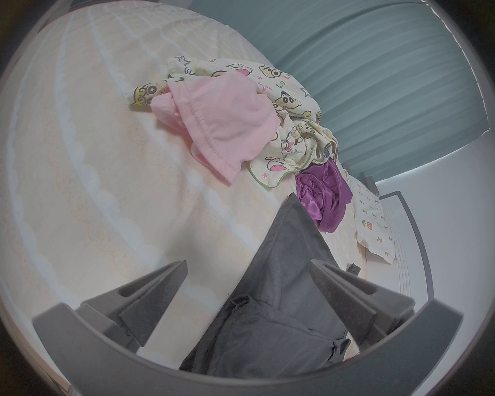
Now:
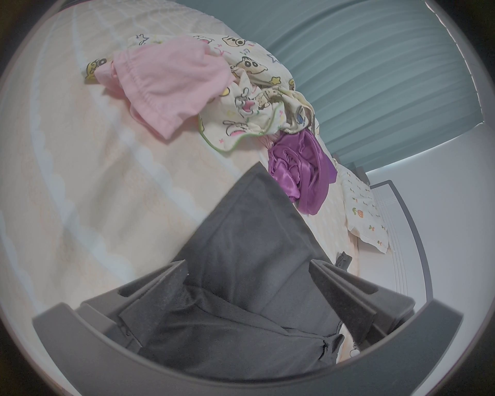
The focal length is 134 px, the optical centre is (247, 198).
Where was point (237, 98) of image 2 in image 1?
[282, 141]
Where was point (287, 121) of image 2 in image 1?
[315, 154]
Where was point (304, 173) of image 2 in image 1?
[327, 199]
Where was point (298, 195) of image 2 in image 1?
[320, 218]
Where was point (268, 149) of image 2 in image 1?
[295, 175]
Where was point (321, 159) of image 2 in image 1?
[341, 186]
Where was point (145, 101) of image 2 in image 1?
[210, 146]
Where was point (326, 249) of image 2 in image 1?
[338, 262]
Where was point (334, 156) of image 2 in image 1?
[345, 166]
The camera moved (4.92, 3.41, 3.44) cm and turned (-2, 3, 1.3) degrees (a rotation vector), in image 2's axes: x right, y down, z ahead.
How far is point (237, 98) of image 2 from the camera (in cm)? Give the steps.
In image 1: (282, 141)
Lens distortion: too large to triangulate
Estimated depth: about 13.6 cm
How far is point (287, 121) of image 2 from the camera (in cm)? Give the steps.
In image 1: (315, 154)
Lens distortion: too large to triangulate
Estimated depth: about 20.1 cm
